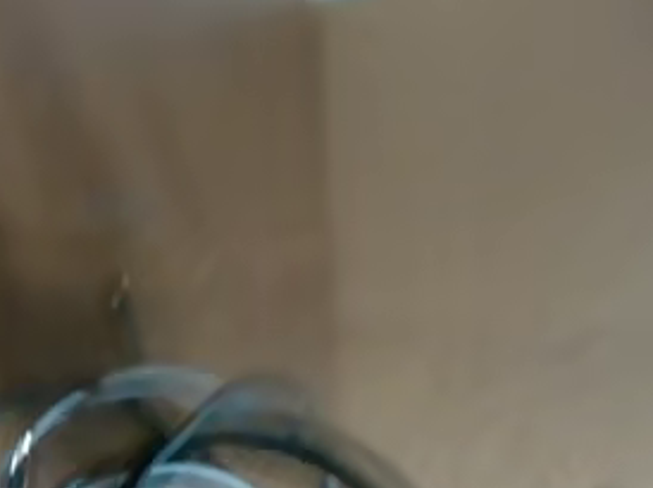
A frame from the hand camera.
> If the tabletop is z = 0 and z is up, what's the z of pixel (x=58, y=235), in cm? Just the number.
0.0
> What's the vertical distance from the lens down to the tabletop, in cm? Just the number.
25.1
